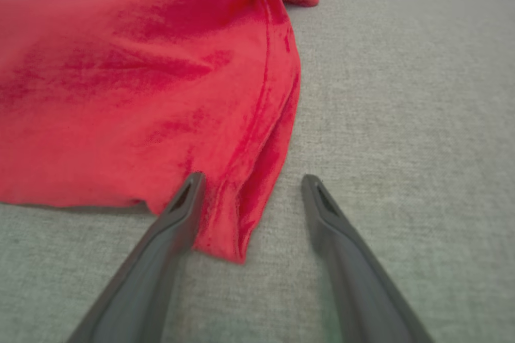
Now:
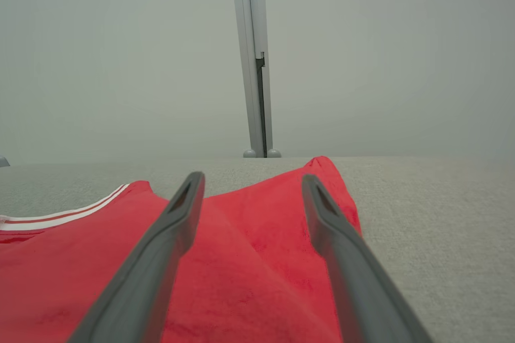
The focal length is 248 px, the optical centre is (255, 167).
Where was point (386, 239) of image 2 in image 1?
[410, 51]
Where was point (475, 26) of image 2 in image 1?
out of view
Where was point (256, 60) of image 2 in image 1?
out of view
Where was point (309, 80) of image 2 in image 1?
out of view
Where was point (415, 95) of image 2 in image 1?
out of view
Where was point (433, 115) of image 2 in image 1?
out of view
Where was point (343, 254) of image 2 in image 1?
on the gripper
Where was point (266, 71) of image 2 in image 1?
out of view
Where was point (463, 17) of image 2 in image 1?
out of view
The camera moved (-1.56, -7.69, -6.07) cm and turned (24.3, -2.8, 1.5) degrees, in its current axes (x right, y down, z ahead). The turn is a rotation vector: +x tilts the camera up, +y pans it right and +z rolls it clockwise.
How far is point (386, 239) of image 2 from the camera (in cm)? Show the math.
In image 1: (410, 51)
Lens distortion: small
Without the rotation = (410, 51) rotated by (-24.3, 2.8, -1.5) degrees = (409, 158)
Parallax in y = 158 - 239 = -81 px
Pixels from centre = 158 - 167 = -9 px
Depth = (focal length × move down - pixels from centre × move ahead) / parallax = (248 × (-7.69) - (-9) × (-6.07)) / (-81) = (-1907.12 - 54.63) / (-81) = -1961.75 / (-81) = 24.2 cm
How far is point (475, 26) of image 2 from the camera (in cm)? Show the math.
In image 1: out of view, so can't triangulate
Depth by eye ≈ 49.3 cm
